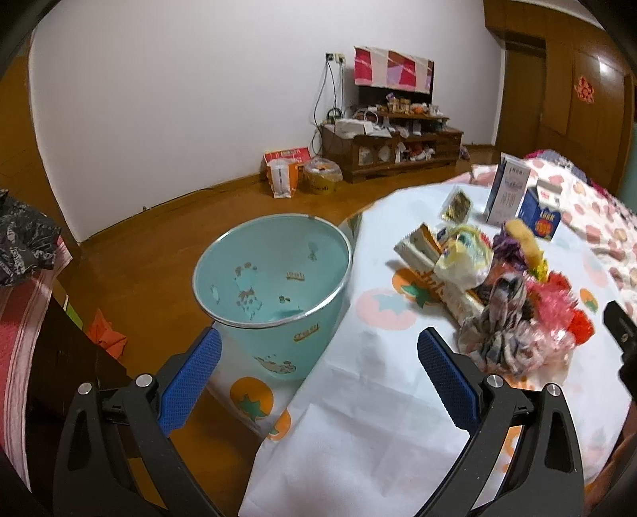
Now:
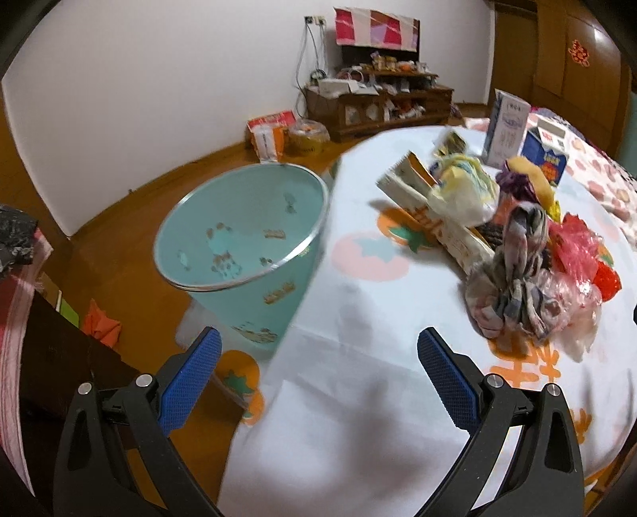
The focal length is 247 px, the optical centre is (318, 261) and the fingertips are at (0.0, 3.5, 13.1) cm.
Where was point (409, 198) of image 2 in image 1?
[419, 263]
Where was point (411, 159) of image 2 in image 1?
[424, 229]
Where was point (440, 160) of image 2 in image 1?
[446, 227]
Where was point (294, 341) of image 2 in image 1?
[322, 373]
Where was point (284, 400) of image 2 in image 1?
[309, 419]
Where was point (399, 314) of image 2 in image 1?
[407, 355]
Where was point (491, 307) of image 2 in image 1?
[477, 351]
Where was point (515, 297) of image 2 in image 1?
[495, 344]
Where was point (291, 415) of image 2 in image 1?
[315, 432]
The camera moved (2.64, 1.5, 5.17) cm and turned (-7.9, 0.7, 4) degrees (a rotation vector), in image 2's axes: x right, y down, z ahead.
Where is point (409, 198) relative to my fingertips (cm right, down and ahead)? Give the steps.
Match in image 1: (419, 263)
Lens distortion: too large to triangulate
Depth ~ 20.8 cm
Right of the camera ~ 8.3 cm
Down from the camera ~ -5.8 cm
From the fingertips = (right, down, depth) - fingertips = (8.3, -5.8, 20.8) - (0.0, 3.5, 13.1) = (8.3, -9.3, 7.7) cm
Between the fingers? no
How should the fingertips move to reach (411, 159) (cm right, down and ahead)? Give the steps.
Match in image 1: (424, 229)
Lens distortion: too large to triangulate
Depth ~ 20.7 cm
Right of the camera ~ 8.8 cm
Down from the camera ~ -9.7 cm
From the fingertips = (right, down, depth) - fingertips = (8.8, -9.7, 20.7) - (0.0, 3.5, 13.1) = (8.8, -13.2, 7.6) cm
Between the fingers? no
